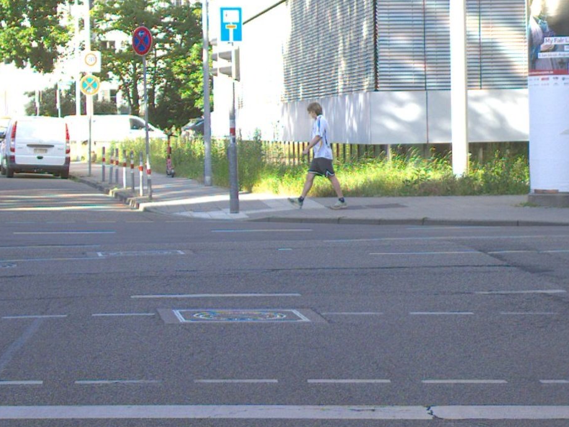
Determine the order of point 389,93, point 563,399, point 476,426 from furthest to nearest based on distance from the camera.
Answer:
point 389,93 > point 563,399 > point 476,426

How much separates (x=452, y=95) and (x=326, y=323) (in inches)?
1224

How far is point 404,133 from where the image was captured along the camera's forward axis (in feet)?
154

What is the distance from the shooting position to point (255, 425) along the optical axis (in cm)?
1104

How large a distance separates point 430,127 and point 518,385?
3426 cm

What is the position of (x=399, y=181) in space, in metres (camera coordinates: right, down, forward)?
(2.23, -0.61, 41.06)

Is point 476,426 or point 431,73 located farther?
point 431,73

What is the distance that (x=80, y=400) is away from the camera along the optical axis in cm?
1207

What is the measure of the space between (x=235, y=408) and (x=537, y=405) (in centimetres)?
170

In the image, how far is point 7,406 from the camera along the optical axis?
1180 centimetres

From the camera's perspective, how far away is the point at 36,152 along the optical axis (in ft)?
206

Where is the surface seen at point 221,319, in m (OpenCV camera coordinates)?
(-0.49, 0.82, 16.66)

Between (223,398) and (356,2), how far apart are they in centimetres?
4139

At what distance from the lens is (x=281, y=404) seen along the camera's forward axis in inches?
469

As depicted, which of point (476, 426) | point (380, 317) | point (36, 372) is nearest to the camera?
point (476, 426)

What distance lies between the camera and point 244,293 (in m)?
19.2

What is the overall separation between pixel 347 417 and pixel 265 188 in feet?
111

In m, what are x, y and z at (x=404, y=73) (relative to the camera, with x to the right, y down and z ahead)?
(2.66, -3.08, 47.01)

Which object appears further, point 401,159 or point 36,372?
point 401,159

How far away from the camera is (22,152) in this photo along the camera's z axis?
218ft

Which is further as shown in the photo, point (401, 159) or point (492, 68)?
point (492, 68)

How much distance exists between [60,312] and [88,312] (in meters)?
0.23

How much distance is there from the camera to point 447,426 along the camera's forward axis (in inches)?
443
